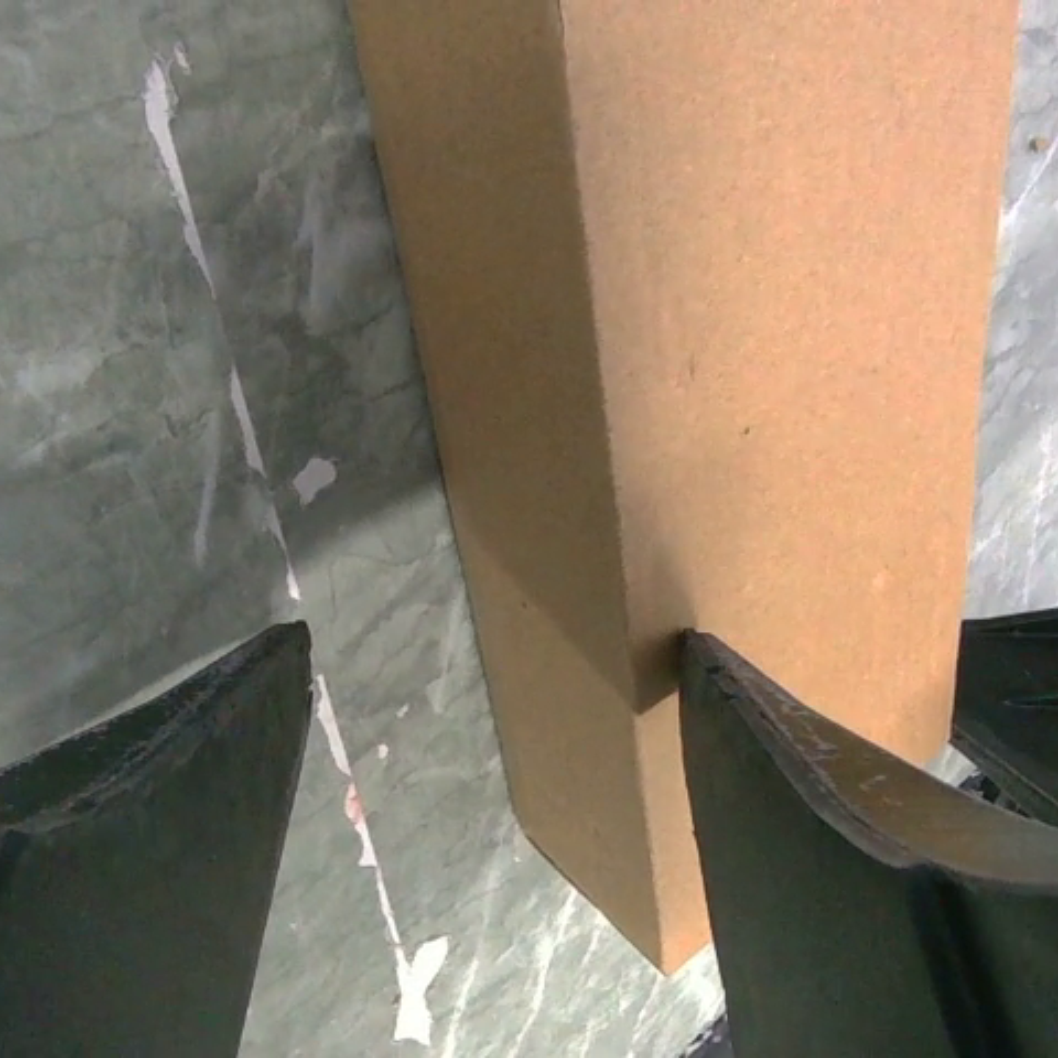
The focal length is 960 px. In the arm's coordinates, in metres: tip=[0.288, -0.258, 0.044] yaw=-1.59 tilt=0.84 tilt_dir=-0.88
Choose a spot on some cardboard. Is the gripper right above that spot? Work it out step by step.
Cardboard: pixel (693, 177)
Going straight down, the gripper lands at: (381, 579)
Error right in the picture ≈ 0.015 m
Error up in the picture ≈ 0.069 m
Picture right, in the arm's axes = (cos(yaw), sin(yaw)) = (cos(-1.59), sin(-1.59)) = (-0.019, -1.000)
Picture up, in the arm's axes = (-sin(yaw), cos(yaw)) = (1.000, -0.019)
Move = error right × picture right + error up × picture up = 0.015 × (-0.019, -1.000) + 0.069 × (1.000, -0.019) = (0.069, -0.016) m
Goal = tip + move = (0.288, -0.258) + (0.069, -0.016) = (0.357, -0.274) m
Length of the move = √(0.069² + (-0.016)²) = 0.071 m
Lined up (within 0.02 m)? 0.071 ≥ 0.02, so no
